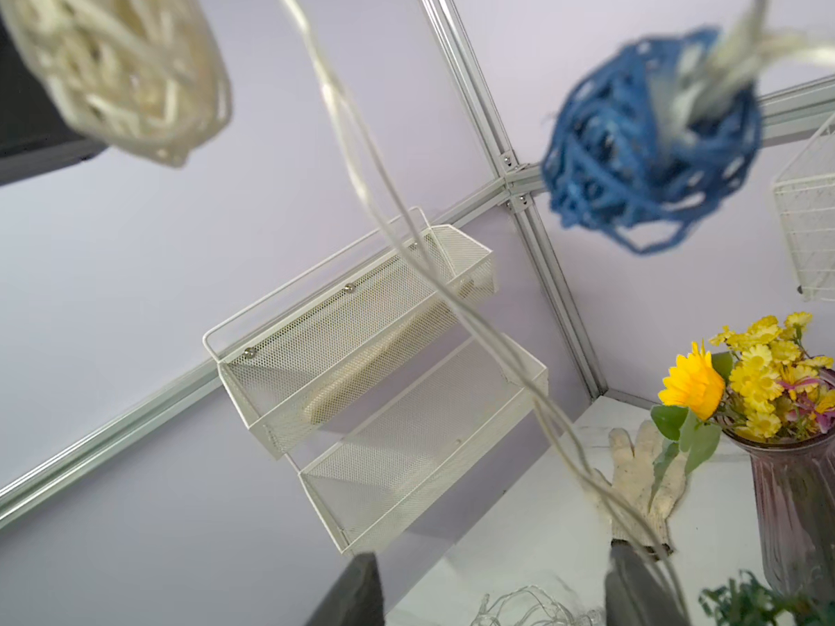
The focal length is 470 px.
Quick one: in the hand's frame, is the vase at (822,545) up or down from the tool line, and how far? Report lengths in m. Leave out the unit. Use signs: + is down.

0.25

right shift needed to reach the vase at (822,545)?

Yes

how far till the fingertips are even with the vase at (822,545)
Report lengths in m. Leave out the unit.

0.20

